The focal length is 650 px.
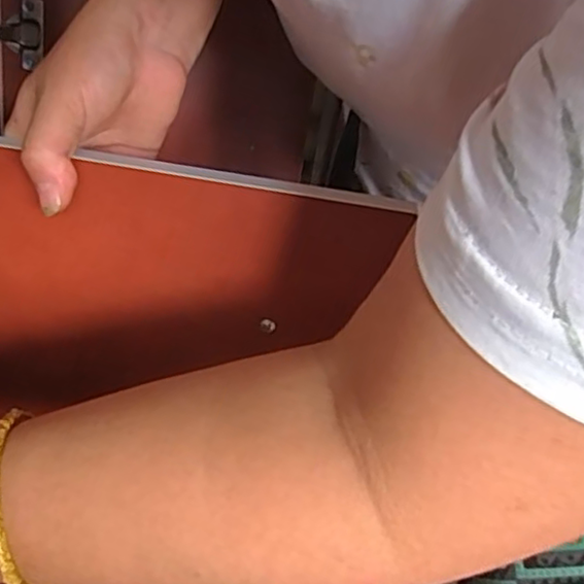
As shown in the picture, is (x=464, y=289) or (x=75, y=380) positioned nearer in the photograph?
(x=464, y=289)

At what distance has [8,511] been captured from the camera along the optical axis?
0.19 m

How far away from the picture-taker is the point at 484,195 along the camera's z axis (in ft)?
0.48

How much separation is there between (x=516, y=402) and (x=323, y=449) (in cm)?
5.1

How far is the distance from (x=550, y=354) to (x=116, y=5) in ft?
0.78

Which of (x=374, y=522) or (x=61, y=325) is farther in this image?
(x=61, y=325)

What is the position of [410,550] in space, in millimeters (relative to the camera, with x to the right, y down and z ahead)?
(27, 63, 166)

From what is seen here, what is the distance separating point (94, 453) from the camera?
0.626 feet

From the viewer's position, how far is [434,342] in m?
0.16

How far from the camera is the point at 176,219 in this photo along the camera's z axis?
0.28 metres

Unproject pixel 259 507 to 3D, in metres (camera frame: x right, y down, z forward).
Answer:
(-0.009, 0.056, 0.171)

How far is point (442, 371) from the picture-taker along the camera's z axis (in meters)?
0.15

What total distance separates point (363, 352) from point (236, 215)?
0.378ft

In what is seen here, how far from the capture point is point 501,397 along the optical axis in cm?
14.7

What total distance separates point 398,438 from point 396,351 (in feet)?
0.07

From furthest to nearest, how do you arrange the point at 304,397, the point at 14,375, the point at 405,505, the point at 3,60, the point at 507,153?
the point at 3,60 → the point at 14,375 → the point at 304,397 → the point at 405,505 → the point at 507,153

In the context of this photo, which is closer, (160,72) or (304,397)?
(304,397)

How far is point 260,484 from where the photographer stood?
173 mm

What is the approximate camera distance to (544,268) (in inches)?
5.31

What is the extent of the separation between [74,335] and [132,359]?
32 mm

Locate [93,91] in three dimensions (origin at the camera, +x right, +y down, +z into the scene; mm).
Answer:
(-87, -89, 273)

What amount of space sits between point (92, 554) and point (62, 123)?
6.97 inches

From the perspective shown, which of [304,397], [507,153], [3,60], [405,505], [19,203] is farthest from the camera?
[3,60]
